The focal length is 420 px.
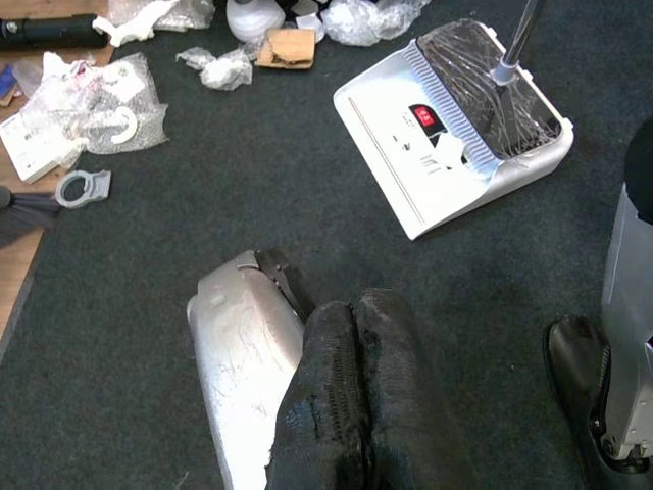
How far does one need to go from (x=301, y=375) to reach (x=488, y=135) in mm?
499

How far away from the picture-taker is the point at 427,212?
551mm

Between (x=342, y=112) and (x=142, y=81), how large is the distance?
33.8 cm

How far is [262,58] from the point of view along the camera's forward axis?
66.2cm

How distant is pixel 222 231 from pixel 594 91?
0.569 m

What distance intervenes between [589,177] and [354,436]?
62.0 centimetres

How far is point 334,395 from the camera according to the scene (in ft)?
0.203

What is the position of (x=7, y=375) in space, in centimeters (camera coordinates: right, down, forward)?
(-43.3, 17.2, 55.5)

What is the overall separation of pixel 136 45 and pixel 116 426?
0.615 metres

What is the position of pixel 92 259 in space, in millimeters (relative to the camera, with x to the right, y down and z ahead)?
(-342, 20, 592)

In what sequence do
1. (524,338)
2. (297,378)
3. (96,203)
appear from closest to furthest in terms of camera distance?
(297,378)
(524,338)
(96,203)

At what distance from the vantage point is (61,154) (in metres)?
0.644

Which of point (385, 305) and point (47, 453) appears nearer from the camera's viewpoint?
point (385, 305)

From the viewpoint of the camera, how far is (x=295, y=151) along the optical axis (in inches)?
24.01

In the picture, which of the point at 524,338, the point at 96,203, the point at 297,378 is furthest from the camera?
the point at 96,203

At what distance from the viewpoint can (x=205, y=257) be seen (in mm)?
573

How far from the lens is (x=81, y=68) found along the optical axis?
68.0cm

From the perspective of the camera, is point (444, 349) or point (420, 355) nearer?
point (420, 355)

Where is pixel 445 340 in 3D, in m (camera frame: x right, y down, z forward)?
(0.140, 0.116, 0.514)

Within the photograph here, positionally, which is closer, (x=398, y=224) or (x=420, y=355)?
(x=420, y=355)

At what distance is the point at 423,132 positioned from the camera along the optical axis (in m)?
0.587

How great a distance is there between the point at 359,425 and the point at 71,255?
0.659 metres

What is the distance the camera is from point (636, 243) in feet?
1.052
